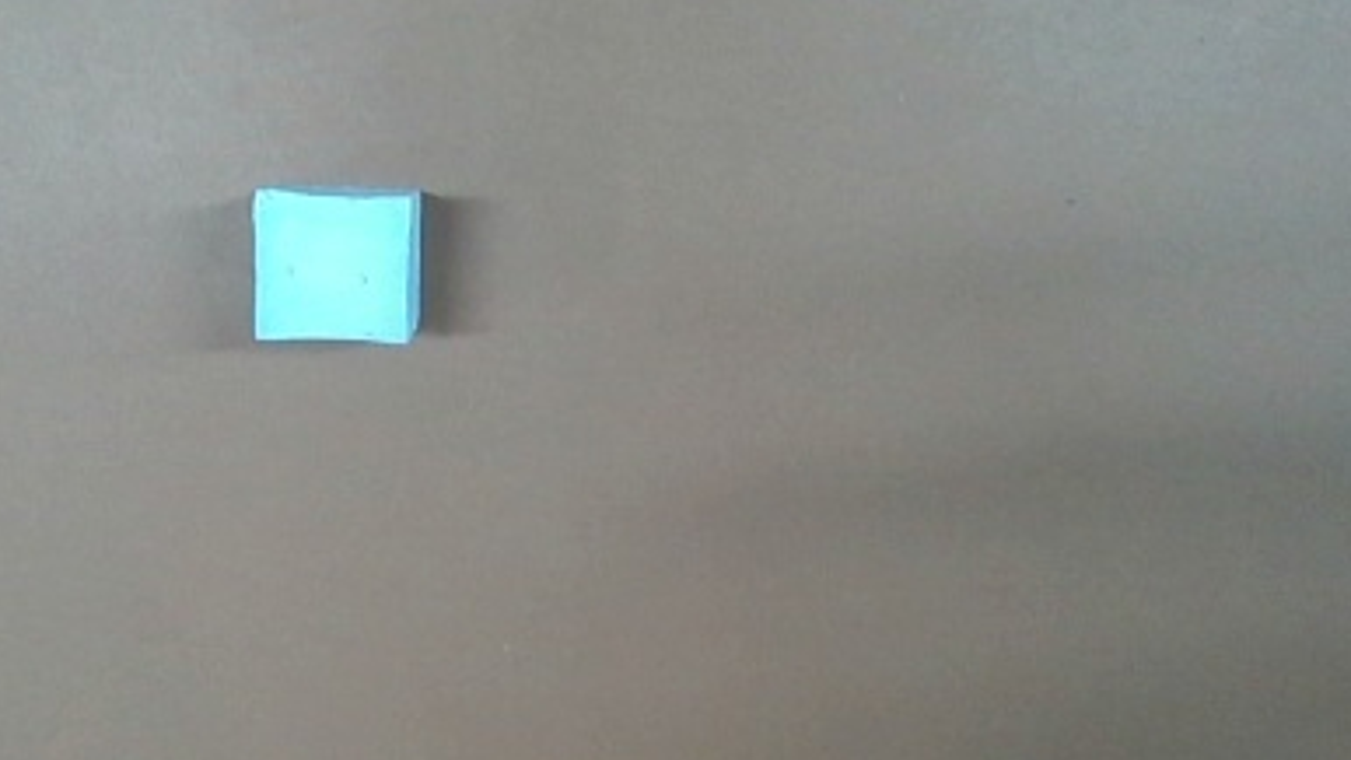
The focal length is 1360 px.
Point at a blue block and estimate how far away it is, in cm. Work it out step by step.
Pixel: (341, 253)
Edge pixels: (257, 264), (418, 264)
Apparent span = 418 - 257 = 161 px
Real span ~ 6.3 cm
Depth = focal length * real span / apparent span = 1360 * 6.3 / 161 = 53.2 cm
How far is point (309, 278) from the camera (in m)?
0.533
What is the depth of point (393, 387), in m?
0.600
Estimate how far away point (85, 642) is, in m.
0.627
